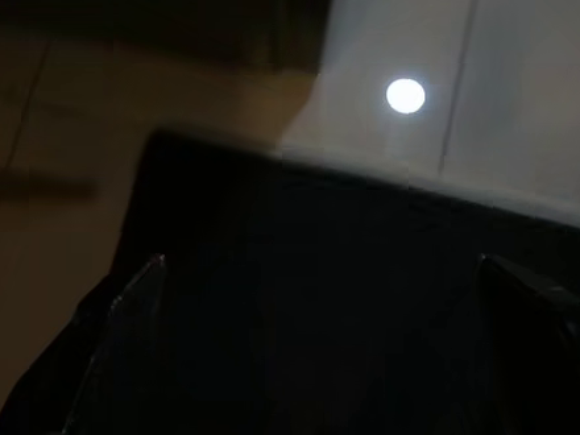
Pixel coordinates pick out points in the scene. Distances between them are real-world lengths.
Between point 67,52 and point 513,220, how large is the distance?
672 mm

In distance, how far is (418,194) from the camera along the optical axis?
2.270 ft

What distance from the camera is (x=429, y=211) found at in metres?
0.688

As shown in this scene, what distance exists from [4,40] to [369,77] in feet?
1.793

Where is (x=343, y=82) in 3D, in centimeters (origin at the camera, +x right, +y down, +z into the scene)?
(7.3, -18.4, 71.7)

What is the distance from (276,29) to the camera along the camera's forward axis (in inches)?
22.75

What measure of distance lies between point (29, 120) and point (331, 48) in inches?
17.47

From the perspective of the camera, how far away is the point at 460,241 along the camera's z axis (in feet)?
2.234

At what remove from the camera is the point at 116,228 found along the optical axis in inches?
27.73

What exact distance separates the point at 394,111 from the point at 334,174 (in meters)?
0.120

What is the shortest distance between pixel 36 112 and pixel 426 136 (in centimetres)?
55.3

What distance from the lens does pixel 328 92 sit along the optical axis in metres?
0.715

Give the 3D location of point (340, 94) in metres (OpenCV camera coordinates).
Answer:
(0.069, -0.167, 0.714)

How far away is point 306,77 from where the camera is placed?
72.0 cm

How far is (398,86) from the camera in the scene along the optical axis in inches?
28.19

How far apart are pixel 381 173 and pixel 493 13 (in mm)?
284

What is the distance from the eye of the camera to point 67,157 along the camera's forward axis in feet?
2.405

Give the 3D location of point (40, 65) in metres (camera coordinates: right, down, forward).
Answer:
(-0.369, -0.225, 0.768)
